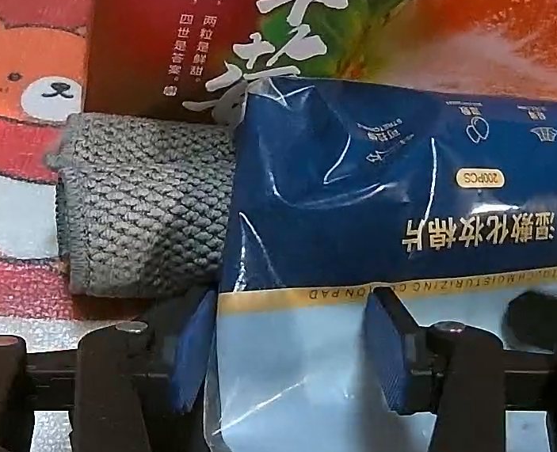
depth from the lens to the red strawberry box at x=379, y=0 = 17 cm
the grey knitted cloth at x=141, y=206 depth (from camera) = 16 cm
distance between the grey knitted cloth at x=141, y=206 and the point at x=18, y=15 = 15 cm
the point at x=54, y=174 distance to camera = 20 cm
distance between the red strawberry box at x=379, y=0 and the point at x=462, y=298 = 9 cm
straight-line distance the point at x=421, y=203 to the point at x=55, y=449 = 12 cm
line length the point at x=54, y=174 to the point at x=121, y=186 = 6 cm
